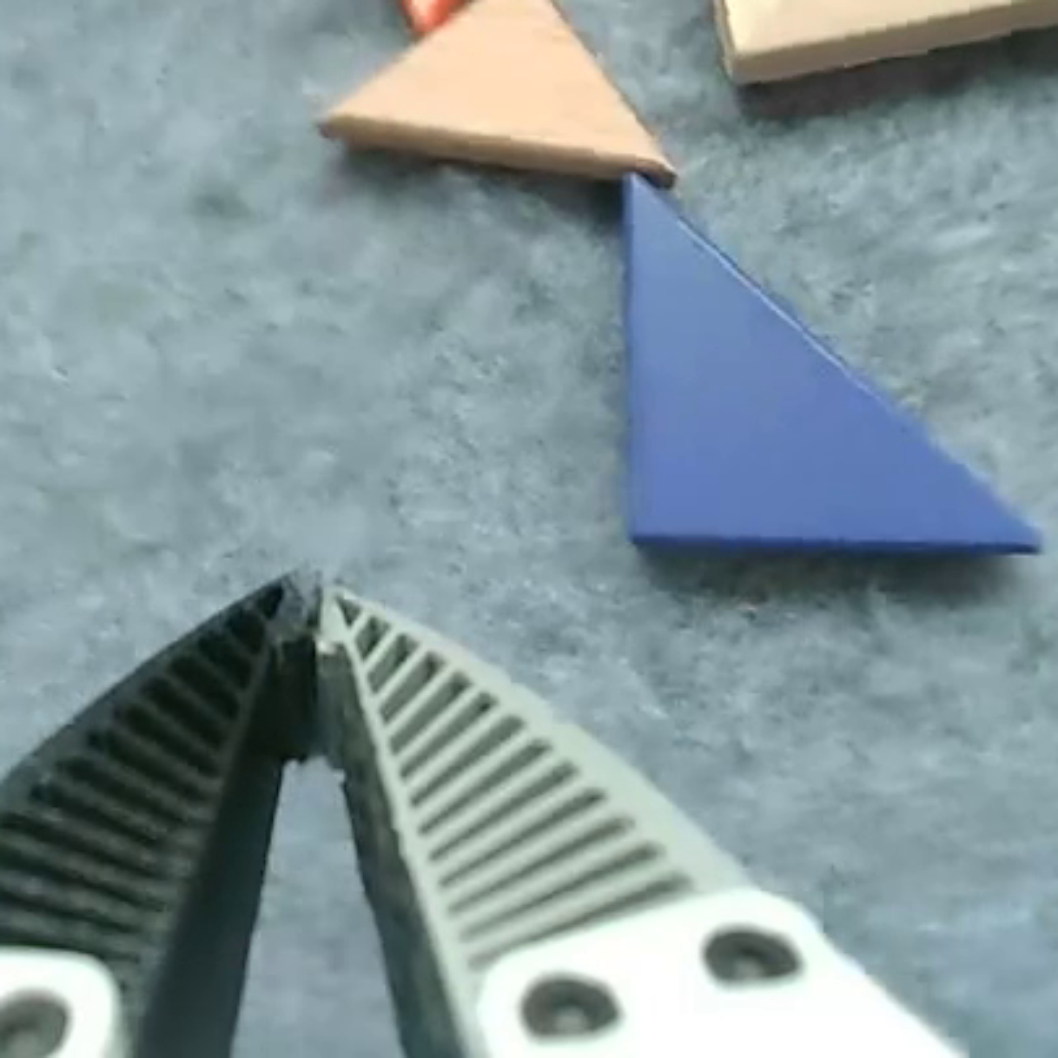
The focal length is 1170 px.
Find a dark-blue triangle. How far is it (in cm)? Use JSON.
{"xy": [764, 446], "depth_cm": 14.1}
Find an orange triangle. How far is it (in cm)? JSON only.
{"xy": [504, 87], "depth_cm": 15.4}
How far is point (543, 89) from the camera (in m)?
0.15
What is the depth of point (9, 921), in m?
0.08
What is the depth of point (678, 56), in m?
0.16
